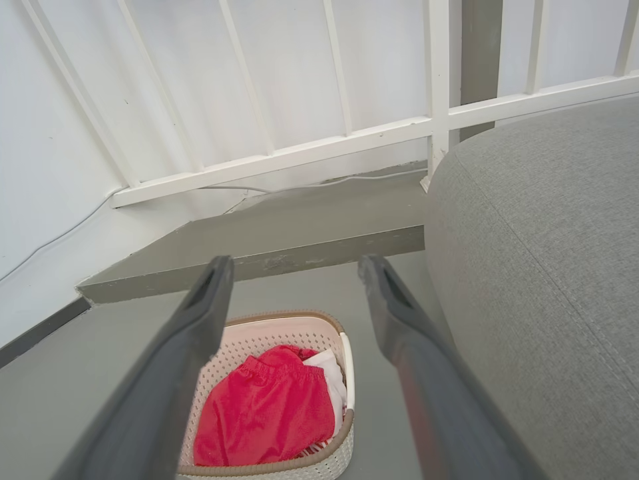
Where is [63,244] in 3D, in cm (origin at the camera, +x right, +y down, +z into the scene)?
(-67.9, 1.2, 79.2)

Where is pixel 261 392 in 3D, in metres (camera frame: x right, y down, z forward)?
(-0.088, 0.230, 0.485)

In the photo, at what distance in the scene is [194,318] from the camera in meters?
0.079

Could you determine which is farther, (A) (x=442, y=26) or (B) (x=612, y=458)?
(A) (x=442, y=26)

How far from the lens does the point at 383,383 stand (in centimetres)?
54.4

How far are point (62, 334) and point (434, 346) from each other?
1.064 meters

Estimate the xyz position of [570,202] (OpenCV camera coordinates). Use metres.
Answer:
(0.222, -0.033, 0.305)

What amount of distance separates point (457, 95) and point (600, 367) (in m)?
0.928

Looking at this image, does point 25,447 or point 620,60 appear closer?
point 25,447

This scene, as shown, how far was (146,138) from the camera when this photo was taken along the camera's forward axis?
863mm

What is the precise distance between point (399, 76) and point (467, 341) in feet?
2.174

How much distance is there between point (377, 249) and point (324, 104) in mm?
380

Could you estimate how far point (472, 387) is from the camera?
0.228ft

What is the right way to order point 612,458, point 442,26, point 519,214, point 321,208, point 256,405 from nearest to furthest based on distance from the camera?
point 612,458 → point 519,214 → point 256,405 → point 442,26 → point 321,208

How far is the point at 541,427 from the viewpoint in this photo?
24.7cm

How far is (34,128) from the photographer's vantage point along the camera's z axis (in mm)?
676

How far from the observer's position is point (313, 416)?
0.444 m

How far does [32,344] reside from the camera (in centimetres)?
80.2

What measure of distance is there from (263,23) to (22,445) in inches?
40.06

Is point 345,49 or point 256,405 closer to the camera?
point 256,405

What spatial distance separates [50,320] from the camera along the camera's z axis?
0.822 meters

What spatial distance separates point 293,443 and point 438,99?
2.366ft

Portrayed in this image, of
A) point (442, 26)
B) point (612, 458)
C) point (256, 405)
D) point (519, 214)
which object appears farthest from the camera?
point (442, 26)
